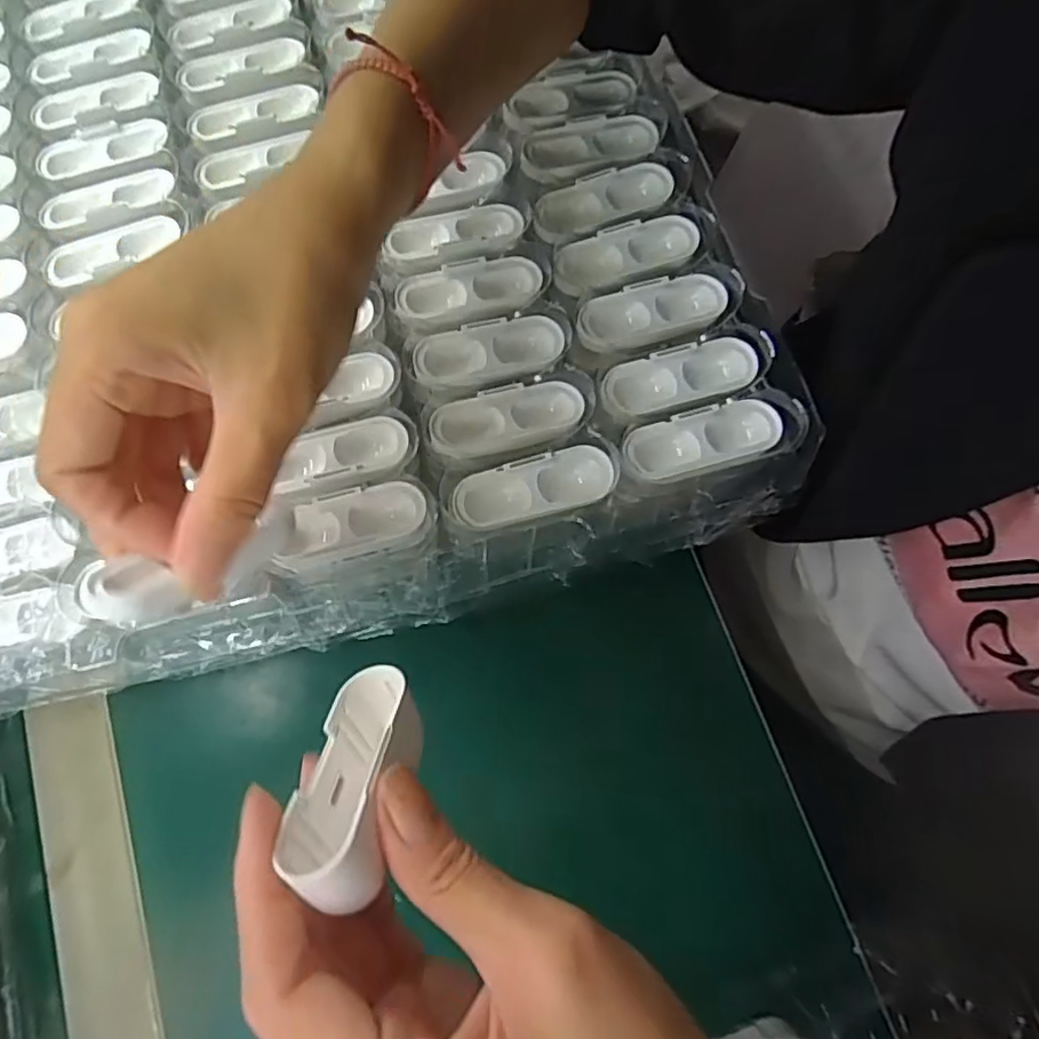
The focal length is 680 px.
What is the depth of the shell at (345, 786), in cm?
19.4
